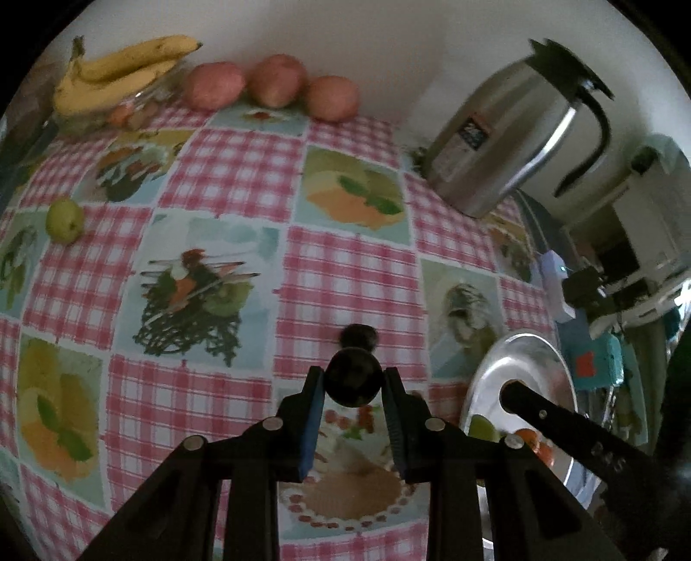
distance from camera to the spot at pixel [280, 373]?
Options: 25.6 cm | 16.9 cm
16.9 cm
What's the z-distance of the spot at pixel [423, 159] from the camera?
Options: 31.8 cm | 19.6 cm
31.8 cm
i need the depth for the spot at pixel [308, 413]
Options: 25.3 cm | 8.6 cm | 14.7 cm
8.6 cm
